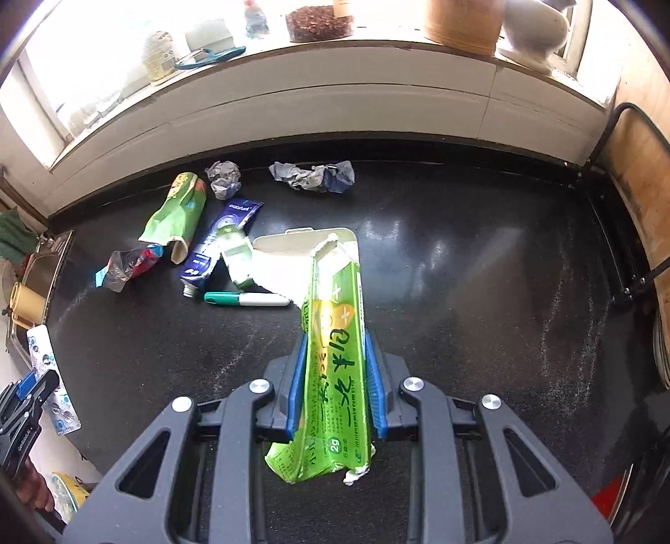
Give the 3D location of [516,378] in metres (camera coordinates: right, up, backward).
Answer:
(0.182, -0.105, -0.198)

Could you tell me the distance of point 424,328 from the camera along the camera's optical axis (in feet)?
0.764

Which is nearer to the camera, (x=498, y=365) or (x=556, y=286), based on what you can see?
(x=498, y=365)

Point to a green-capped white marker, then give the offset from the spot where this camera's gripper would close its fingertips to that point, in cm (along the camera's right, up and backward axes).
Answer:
(247, 298), offset (-9.1, 1.3, -12.0)

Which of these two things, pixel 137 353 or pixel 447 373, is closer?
pixel 447 373

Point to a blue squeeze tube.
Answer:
(220, 247)

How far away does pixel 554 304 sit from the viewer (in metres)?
0.222

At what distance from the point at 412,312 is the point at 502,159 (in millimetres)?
271

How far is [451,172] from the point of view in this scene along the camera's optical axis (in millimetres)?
316

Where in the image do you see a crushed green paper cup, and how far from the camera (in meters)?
(176, 214), 0.273 meters

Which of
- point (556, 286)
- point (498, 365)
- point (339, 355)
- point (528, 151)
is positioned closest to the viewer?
point (339, 355)

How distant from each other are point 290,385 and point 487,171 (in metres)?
0.386

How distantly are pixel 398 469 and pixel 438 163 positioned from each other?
376 millimetres

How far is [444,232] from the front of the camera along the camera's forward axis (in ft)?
0.903

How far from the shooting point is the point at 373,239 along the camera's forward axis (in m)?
0.280

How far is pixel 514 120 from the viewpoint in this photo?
0.783 ft

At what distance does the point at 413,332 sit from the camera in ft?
0.762

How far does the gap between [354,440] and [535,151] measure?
43.8 centimetres

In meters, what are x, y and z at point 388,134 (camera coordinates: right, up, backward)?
(0.068, 0.187, -0.300)

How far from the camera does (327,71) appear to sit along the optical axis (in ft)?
0.737
